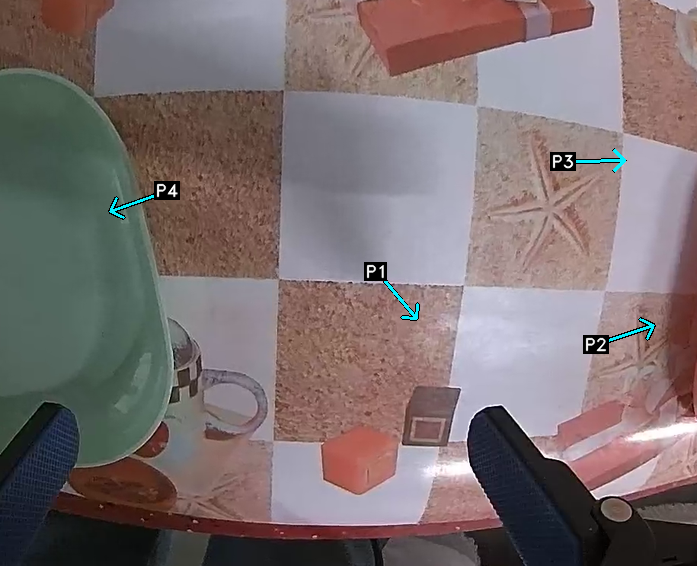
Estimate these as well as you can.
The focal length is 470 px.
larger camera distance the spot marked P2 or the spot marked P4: the spot marked P2
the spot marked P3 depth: 0.17 metres
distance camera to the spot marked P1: 0.18 metres
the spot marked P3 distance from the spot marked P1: 0.11 metres
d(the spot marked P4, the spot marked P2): 0.24 metres
